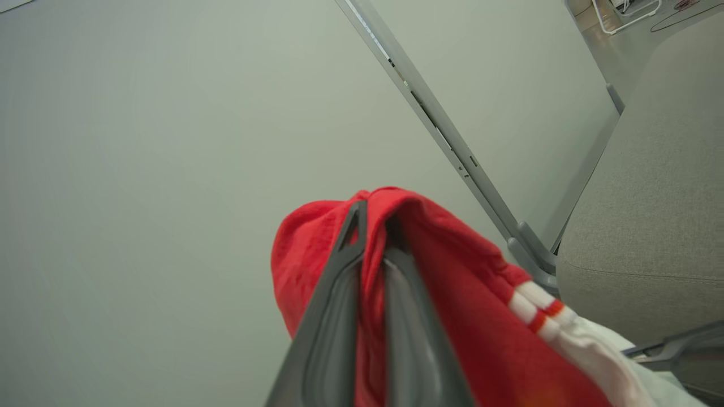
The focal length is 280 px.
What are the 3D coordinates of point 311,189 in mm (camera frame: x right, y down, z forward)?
(-101, -10, 551)

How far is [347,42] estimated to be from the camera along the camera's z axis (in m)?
0.62

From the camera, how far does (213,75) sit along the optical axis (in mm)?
486

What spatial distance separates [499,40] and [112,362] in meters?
1.22

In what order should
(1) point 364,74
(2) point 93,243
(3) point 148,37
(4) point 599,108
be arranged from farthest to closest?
(4) point 599,108 > (1) point 364,74 > (3) point 148,37 > (2) point 93,243

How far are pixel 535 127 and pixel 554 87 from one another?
226 millimetres

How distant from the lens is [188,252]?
442 mm

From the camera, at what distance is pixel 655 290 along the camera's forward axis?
1.208 ft

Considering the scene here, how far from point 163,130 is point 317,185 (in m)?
0.28

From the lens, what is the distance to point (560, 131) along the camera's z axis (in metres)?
0.97

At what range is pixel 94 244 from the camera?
386 millimetres

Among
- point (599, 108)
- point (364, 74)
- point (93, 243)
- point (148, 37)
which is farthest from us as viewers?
point (599, 108)

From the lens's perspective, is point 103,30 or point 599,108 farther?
point 599,108

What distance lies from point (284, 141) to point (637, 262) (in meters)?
0.62

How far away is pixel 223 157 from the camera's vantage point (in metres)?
0.48

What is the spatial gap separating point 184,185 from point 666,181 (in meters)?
0.81

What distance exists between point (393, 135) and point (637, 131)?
54.7cm

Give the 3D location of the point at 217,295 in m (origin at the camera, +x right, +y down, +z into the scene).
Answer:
(-0.242, 0.171, 0.455)

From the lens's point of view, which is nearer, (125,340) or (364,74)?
(125,340)

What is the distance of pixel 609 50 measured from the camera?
2.29m

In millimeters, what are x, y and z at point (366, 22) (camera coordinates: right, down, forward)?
(10, -411, 652)

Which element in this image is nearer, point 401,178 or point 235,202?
point 235,202

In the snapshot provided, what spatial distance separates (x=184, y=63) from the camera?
466 mm
